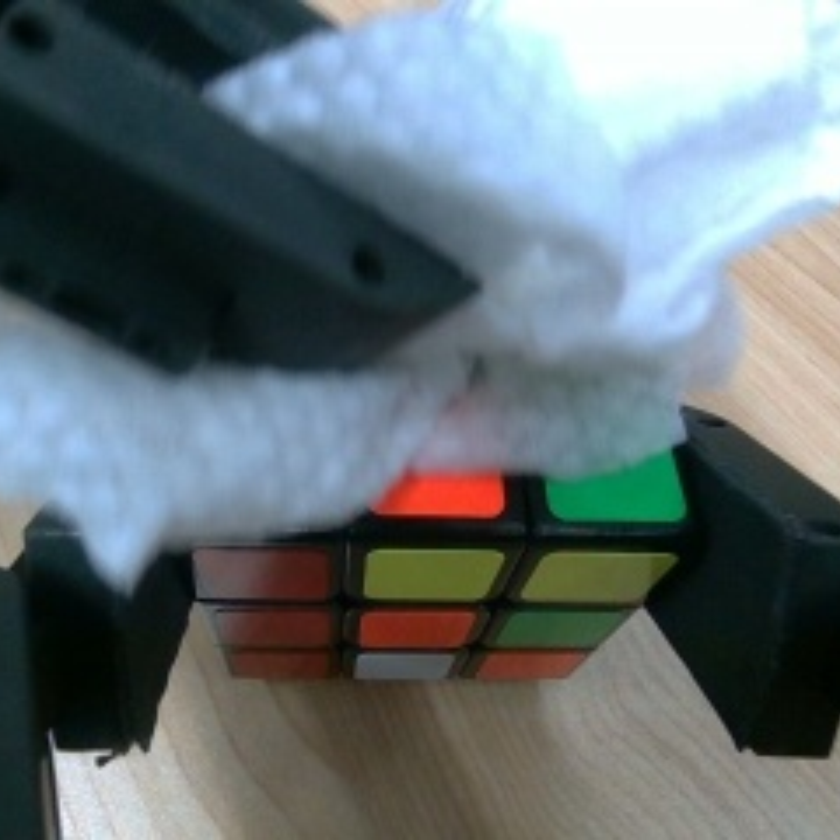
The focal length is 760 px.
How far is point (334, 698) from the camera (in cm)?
13.1
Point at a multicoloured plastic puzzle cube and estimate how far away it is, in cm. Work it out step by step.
Pixel: (481, 582)
Endpoints: (200, 605), (677, 558)
Size in pixels = √((677 − 200)² + (605 − 558)²) = 479 px
True size ≈ 5.0 cm
Distance from the camera = focal length × true size / size in pixels = 760 × 5.0 / 479 = 7.9 cm
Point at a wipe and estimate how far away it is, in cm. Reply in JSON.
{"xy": [593, 141], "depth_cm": 5.4}
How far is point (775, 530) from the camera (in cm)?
6.2
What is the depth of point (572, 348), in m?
0.068
